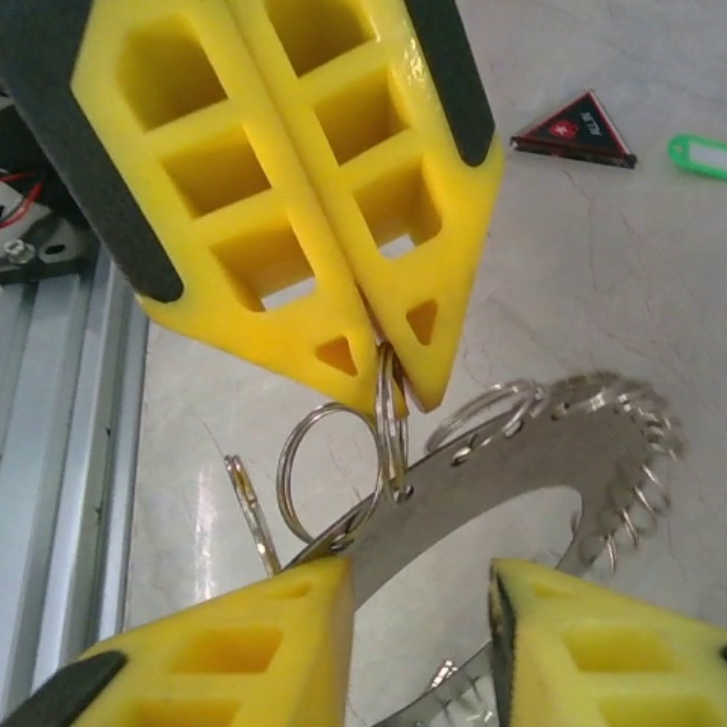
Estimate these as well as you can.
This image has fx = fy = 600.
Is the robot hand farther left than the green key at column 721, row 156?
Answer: Yes
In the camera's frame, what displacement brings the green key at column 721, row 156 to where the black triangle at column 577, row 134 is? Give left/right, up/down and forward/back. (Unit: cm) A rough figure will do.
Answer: 7 left, 2 up, 2 forward
